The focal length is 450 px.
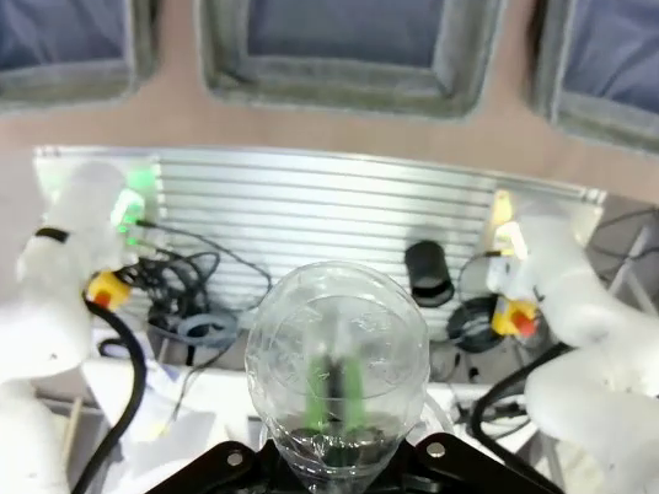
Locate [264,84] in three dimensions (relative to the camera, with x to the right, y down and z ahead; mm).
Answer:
(-71, -182, 478)

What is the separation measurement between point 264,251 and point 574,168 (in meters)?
0.554

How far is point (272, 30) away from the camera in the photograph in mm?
452

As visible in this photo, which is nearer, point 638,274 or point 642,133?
point 642,133

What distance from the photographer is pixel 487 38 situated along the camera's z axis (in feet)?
1.307

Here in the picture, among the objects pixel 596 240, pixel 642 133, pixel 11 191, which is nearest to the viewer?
pixel 642 133

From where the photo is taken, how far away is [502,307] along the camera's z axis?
88.1 cm

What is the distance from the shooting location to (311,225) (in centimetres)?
80.7

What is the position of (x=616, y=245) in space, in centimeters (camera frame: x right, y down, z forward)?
(132.5, -2.7, 179.8)

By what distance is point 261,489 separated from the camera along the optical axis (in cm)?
9.4

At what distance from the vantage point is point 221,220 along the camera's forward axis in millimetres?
797

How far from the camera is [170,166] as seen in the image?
72.1 cm

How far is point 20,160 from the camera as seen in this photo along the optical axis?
1.461 m

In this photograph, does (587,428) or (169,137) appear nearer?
(587,428)

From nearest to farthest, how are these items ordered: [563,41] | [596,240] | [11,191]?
[563,41] < [11,191] < [596,240]

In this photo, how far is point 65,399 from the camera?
271.8cm

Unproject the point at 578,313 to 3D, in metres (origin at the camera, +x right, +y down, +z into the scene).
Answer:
(0.372, 0.095, 0.599)

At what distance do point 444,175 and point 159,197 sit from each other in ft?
1.616

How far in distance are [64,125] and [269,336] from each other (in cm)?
55.9

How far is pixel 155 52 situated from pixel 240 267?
0.489m

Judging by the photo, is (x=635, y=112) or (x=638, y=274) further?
(x=638, y=274)

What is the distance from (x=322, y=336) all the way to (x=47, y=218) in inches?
26.78

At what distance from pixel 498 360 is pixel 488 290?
0.213m
